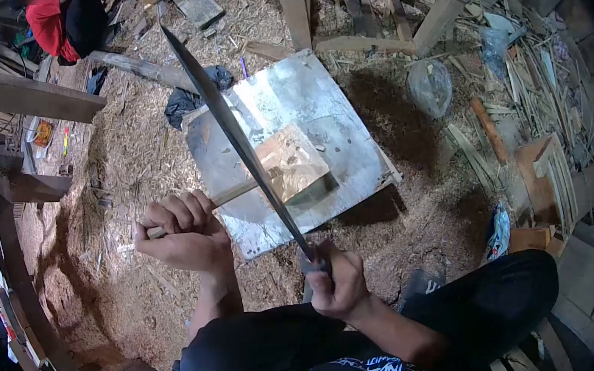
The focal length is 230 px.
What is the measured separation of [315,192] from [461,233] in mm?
469

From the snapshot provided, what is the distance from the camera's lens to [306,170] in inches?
14.61

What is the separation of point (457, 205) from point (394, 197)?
20.3 centimetres

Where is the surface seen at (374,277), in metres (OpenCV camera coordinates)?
(0.209, 0.241, 0.558)

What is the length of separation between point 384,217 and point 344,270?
371 mm

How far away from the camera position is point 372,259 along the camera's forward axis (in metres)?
0.571

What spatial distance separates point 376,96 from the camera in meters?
0.569

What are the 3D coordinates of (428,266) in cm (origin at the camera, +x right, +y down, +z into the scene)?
(36.5, 21.7, 53.8)

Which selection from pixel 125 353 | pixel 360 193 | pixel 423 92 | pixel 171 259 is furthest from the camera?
pixel 125 353

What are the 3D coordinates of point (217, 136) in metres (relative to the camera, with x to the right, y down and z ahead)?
(-0.150, -0.094, 0.417)

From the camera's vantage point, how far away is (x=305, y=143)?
0.374 m

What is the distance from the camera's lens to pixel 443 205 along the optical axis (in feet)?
1.793

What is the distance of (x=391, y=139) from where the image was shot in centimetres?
56.4

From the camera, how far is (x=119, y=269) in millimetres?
701

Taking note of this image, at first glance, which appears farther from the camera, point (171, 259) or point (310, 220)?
point (310, 220)

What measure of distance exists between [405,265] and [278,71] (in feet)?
1.863

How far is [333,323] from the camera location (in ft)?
1.123

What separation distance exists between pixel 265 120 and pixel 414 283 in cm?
57.1

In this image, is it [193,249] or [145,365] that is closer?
[193,249]

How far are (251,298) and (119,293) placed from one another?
64.7cm

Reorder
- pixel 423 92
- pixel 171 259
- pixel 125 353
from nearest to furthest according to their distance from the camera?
pixel 171 259 → pixel 423 92 → pixel 125 353

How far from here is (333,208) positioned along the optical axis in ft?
1.333

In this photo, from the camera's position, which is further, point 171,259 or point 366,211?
point 366,211
